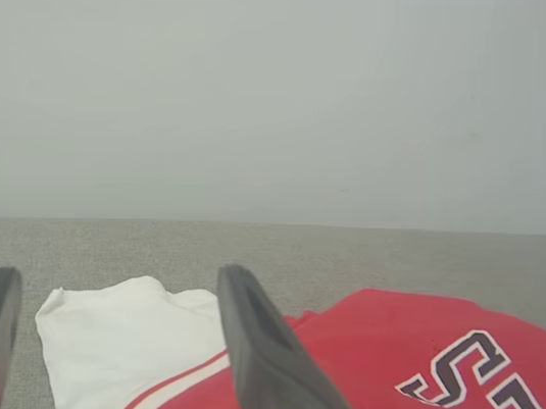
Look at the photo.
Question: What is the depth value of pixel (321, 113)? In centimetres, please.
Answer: 69.5 cm.

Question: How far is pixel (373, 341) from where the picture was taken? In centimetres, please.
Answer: 28.8 cm.

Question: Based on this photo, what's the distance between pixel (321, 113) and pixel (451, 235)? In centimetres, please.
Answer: 21.8 cm.

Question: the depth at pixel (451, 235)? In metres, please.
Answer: 0.600 m.

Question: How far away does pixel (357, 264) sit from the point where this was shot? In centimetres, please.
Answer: 47.5 cm.

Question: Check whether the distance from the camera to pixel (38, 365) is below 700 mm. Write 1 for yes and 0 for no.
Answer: 1

